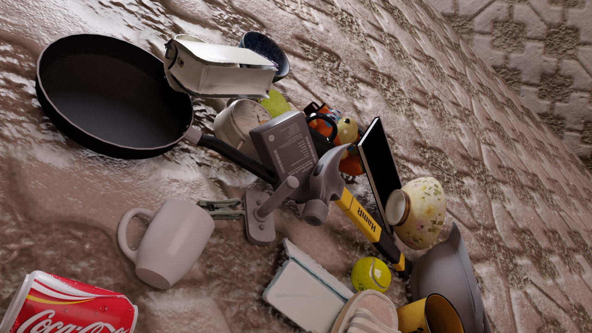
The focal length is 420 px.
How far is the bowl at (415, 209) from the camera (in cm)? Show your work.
Edge pixels: (416, 178), (416, 250)
Physical size ≈ 13.9 cm
Size in the image = 250 - 178 = 72 px
Depth = focal length * physical size / size in the image = 420 * 13.9 / 72 = 81.1 cm
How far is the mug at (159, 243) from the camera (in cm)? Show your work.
Edge pixels: (117, 230), (213, 230)
Physical size ≈ 11.5 cm
Size in the image = 213 - 117 = 96 px
Depth = focal length * physical size / size in the image = 420 * 11.5 / 96 = 50.3 cm
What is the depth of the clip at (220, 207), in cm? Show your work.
Edge pixels: (196, 203), (241, 202)
Physical size ≈ 6.6 cm
Size in the image = sqrt((241 - 196)^2 + (203 - 202)^2) = 45 px
Depth = focal length * physical size / size in the image = 420 * 6.6 / 45 = 61.6 cm
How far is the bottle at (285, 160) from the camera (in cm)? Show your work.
Edge pixels: (263, 123), (301, 213)
Physical size ≈ 16.0 cm
Size in the image = sqrt((301 - 263)^2 + (213 - 123)^2) = 98 px
Depth = focal length * physical size / size in the image = 420 * 16.0 / 98 = 68.6 cm
